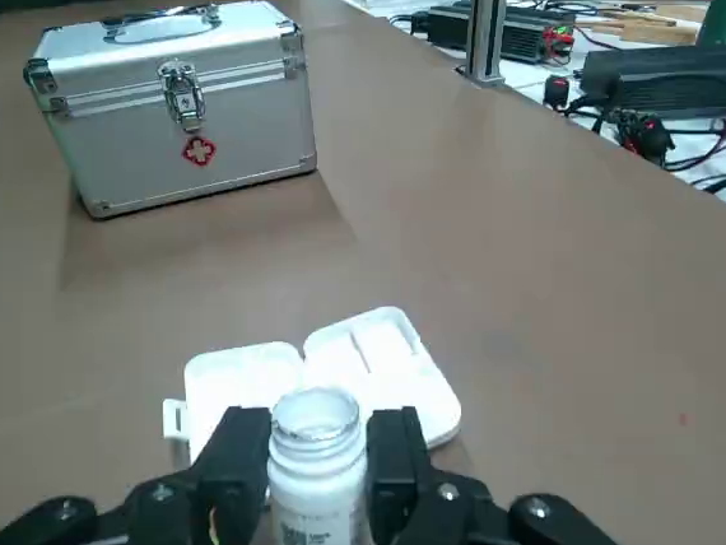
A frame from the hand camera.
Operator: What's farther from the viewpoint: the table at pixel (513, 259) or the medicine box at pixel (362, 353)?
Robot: The table
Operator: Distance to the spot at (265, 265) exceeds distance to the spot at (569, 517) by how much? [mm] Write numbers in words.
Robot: Three hundred forty-four millimetres
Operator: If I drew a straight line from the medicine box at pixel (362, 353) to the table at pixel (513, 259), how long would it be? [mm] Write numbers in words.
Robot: One hundred seventy-four millimetres
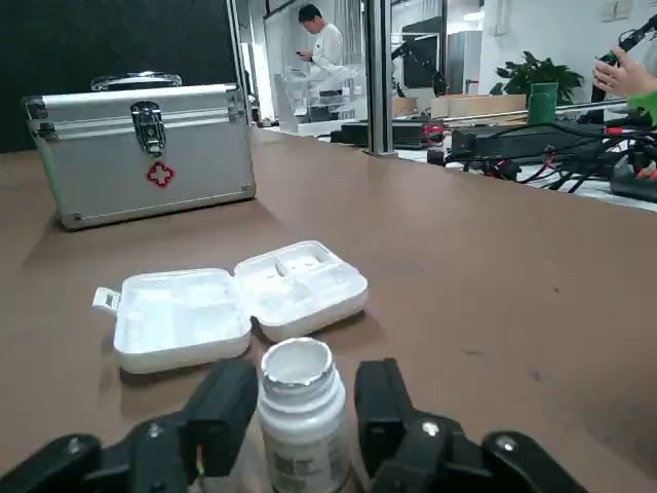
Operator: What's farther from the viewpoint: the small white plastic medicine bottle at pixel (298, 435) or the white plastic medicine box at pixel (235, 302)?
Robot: The white plastic medicine box
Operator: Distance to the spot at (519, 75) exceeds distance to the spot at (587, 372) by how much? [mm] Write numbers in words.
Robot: Three thousand two hundred forty millimetres
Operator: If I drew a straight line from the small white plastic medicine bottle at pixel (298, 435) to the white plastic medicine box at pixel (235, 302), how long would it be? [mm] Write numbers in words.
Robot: One hundred forty-eight millimetres
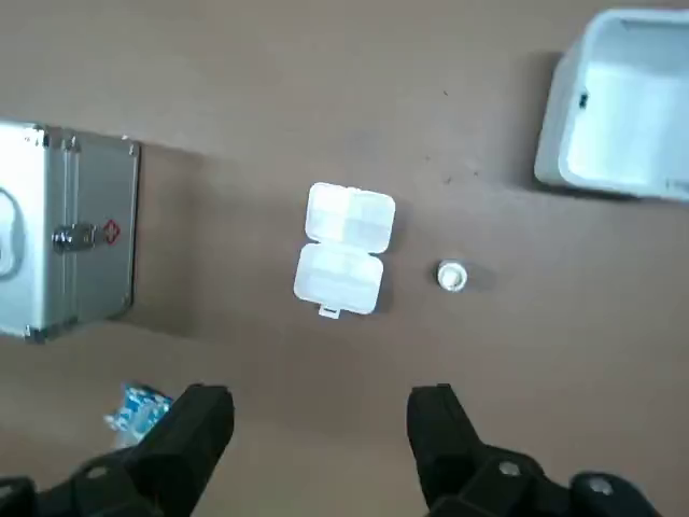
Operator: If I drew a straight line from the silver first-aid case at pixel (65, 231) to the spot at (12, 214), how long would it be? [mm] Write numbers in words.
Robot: Fifty millimetres
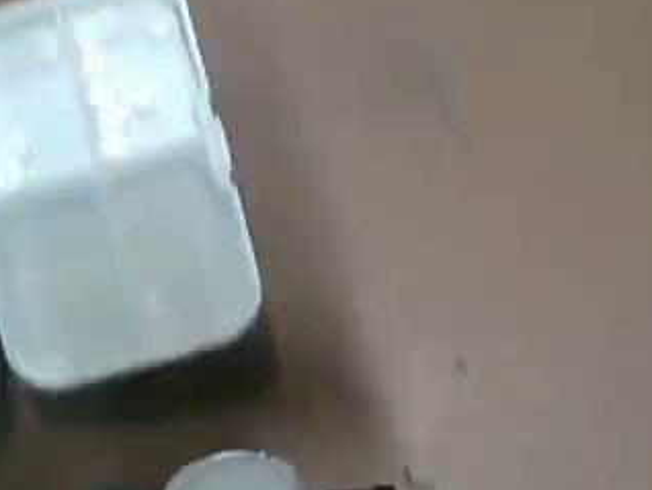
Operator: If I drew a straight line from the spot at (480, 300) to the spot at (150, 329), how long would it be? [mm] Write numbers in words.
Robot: Ninety-nine millimetres
